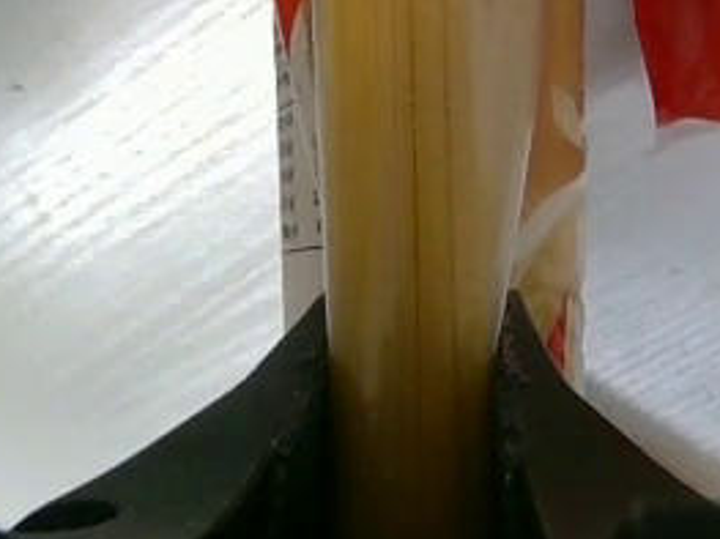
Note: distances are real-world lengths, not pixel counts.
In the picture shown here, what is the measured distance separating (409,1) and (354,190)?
0.021 meters

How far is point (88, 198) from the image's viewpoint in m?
0.276

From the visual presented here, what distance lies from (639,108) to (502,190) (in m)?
0.150

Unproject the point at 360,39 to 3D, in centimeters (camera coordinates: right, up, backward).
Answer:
(0.0, 2.5, -11.4)

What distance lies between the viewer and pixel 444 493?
0.365ft

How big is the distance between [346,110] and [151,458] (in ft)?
0.139

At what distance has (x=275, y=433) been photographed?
0.095m

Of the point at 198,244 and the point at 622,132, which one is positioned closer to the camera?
the point at 622,132

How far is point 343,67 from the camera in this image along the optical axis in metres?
0.115

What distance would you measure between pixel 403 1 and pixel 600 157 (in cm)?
15.5

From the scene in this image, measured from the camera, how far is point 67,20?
0.867ft

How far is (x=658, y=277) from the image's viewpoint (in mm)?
265

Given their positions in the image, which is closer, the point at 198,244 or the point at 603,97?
the point at 603,97

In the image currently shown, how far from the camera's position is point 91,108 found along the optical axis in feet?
0.885

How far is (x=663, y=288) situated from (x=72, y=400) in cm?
15.6

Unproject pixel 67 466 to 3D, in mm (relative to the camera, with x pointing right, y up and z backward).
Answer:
(-77, -52, -298)

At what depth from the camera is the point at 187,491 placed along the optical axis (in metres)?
0.083

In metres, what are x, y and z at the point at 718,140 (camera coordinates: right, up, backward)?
(0.087, 0.031, -0.254)

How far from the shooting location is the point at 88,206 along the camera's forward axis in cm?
27.7

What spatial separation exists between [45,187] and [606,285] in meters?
0.143

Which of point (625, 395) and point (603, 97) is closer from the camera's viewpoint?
point (603, 97)
